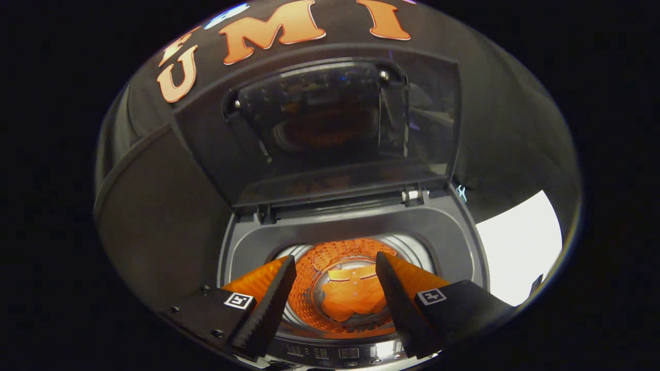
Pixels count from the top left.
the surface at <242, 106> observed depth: 17 cm
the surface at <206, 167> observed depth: 23 cm
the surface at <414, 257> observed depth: 24 cm
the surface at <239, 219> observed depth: 29 cm
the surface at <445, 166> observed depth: 23 cm
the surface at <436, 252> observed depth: 22 cm
